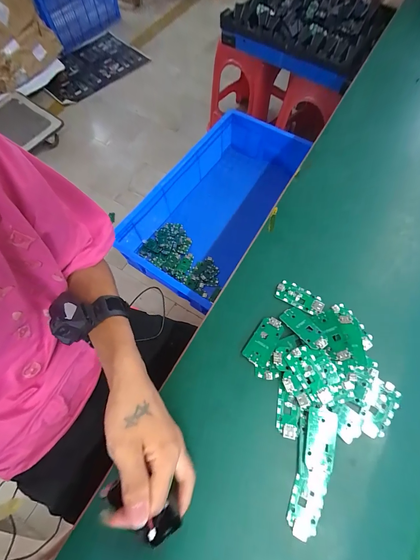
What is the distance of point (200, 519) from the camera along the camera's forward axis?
0.273m

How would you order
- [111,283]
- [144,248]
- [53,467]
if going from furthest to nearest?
[144,248] > [53,467] > [111,283]

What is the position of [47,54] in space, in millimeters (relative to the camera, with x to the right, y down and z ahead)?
(-1048, -1457, 1630)

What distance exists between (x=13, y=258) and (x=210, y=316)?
237 mm

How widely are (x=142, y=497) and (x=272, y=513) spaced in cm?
14.8

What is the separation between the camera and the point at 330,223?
0.426 m

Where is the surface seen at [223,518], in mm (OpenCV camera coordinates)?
(14, 257, 272)

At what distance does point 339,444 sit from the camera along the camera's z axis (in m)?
0.281

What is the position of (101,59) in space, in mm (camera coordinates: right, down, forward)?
(-807, -1646, 1886)

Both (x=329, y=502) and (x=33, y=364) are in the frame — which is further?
(x=33, y=364)

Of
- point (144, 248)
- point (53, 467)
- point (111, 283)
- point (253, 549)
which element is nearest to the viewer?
point (253, 549)

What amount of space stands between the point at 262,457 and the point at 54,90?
93.56 inches

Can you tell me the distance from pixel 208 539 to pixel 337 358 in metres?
0.240

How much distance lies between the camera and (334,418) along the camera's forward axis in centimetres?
28.8

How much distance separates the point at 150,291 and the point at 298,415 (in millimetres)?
692

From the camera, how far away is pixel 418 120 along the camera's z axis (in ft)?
1.867

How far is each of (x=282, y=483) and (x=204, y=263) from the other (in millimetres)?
604

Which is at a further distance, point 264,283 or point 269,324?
point 264,283

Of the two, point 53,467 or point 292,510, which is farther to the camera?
point 53,467

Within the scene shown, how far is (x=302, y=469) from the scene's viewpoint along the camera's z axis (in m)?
0.274

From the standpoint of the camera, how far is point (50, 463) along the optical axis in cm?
41.6

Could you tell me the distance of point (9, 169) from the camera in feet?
0.708

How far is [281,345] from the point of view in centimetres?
32.4
